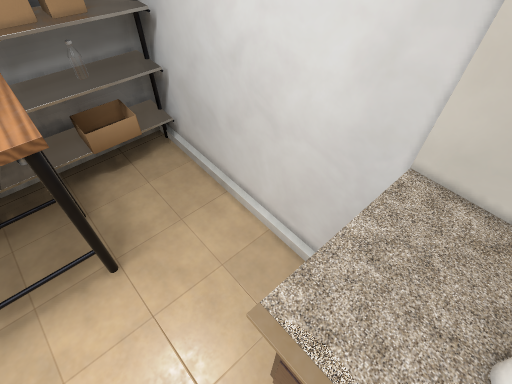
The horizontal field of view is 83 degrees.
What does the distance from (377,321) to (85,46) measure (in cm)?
227.1

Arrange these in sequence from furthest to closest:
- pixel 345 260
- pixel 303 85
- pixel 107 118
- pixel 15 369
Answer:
pixel 107 118
pixel 15 369
pixel 303 85
pixel 345 260

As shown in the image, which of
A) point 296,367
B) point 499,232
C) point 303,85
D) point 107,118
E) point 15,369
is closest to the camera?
point 296,367

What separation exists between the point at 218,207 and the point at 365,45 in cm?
139.1

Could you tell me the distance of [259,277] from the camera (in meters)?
1.680

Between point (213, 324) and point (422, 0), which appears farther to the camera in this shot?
point (213, 324)

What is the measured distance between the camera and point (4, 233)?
1843 mm

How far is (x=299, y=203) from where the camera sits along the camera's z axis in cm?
160.4

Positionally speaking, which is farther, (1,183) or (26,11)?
(1,183)

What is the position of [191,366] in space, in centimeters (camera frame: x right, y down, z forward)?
(-30.4, 82.4, 137.2)

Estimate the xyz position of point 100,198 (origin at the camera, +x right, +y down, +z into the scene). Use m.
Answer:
(-1.099, 0.046, 2.054)

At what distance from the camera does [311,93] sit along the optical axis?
3.793 ft

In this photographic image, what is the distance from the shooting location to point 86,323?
4.892 feet

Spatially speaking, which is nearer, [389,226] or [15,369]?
[389,226]

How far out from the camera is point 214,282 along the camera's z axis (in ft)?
5.426

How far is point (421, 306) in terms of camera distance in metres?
0.650

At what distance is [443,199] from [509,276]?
25.1 cm

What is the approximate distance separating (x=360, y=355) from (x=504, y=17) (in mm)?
768

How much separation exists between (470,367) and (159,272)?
149.2 centimetres

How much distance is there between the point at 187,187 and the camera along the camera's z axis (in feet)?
7.031

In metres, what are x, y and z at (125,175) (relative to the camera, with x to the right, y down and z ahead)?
(-0.993, -0.126, 2.213)

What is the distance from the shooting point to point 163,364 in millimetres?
1375

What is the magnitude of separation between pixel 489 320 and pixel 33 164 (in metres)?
1.431
